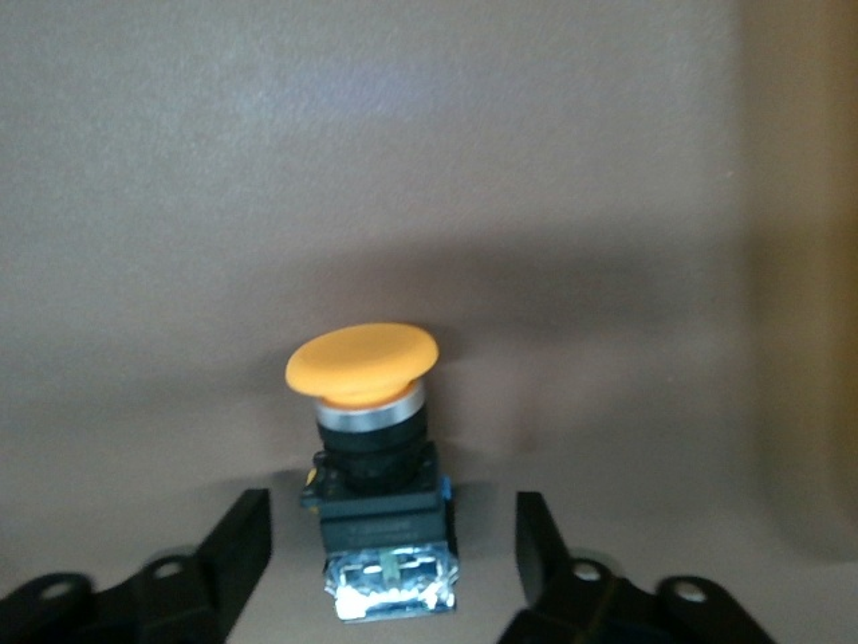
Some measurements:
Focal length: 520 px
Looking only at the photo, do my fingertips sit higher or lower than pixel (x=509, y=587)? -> higher
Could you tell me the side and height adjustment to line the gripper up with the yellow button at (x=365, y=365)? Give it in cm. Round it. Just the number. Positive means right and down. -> -1, -5
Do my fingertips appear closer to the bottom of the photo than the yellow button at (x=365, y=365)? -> yes
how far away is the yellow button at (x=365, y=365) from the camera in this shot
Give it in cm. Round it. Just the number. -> 13
